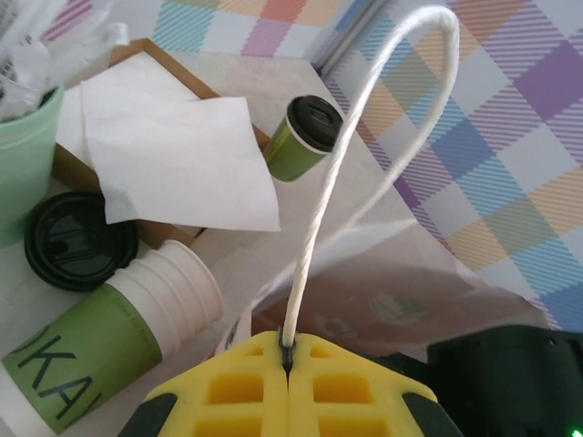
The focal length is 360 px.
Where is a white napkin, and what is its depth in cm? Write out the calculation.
Position in the image: (177, 159)
Edges: (87, 145), (261, 154)
Size in pixels = √((261 - 87)² + (154 - 145)²) = 174 px
Actual size ≈ 19.5 cm
Distance from the camera = focal length · actual size / size in pixels = 360 · 19.5 / 174 = 40.3 cm
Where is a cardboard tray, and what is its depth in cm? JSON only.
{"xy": [79, 177], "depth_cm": 34.1}
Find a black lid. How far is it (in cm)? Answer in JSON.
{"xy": [314, 118], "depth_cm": 44.9}
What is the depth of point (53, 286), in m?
0.300
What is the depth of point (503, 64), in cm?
61.5
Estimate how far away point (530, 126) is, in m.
0.609
